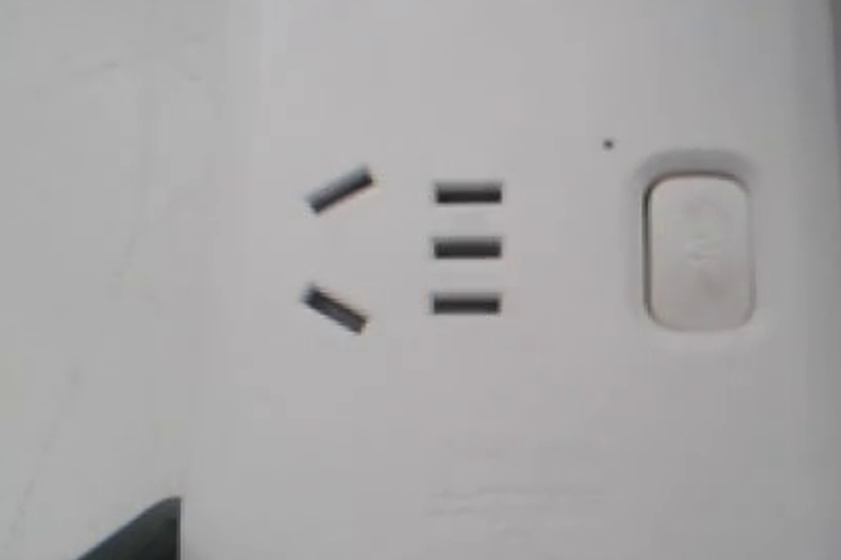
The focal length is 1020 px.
The z-distance from the camera to the power strip at <526, 488> is 4 inches.
